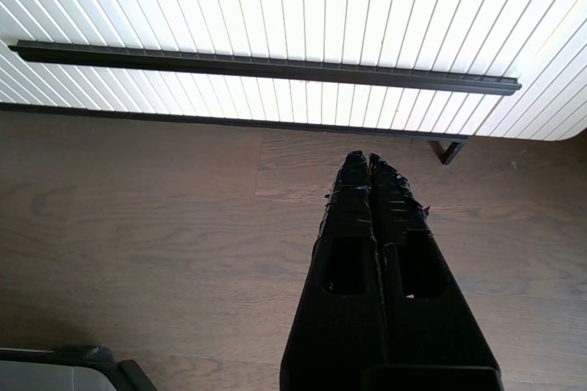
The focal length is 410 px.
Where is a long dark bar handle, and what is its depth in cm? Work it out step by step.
Pixel: (265, 68)
Opposite edges: (11, 50), (521, 87)
Span in the image = √((521 - 11)² + (87 - 50)²) = 511 px
Actual span ≈ 57.9 cm
Distance from the camera = focal length · actual span / span in the image = 410 · 57.9 / 511 = 46.5 cm
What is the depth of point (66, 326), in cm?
63.5
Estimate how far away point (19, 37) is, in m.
0.452
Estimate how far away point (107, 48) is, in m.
0.453
